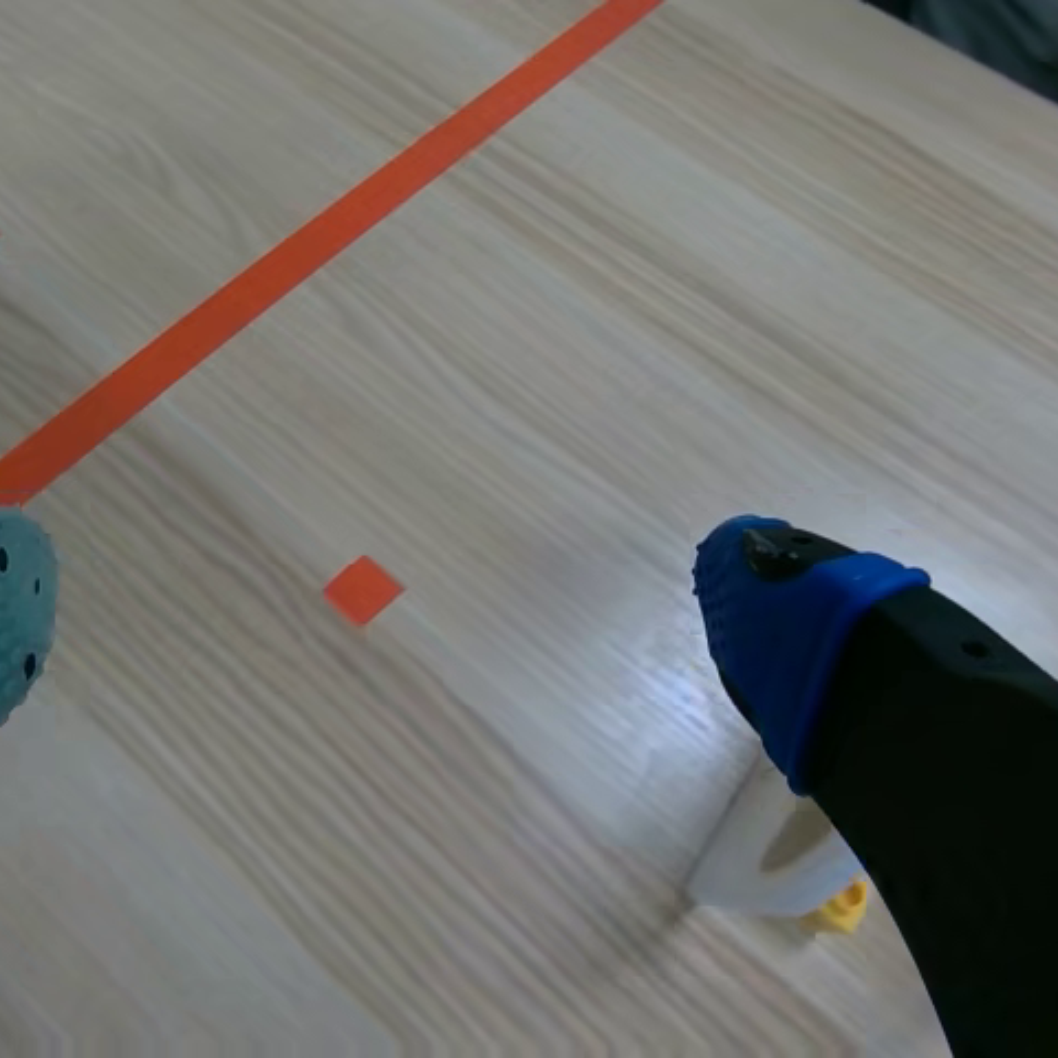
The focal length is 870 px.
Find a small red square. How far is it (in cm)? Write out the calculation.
Position in the image: (362, 589)
Edges: (341, 612), (383, 570)
Apparent size = √((383 − 341)² + (612 − 570)²) = 59 px
Real size ≈ 2.0 cm
Depth = focal length × real size ÷ apparent size = 870 × 2.0 ÷ 59 = 29.5 cm
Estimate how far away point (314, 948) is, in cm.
24.1
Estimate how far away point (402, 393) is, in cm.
31.8
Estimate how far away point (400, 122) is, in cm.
37.4
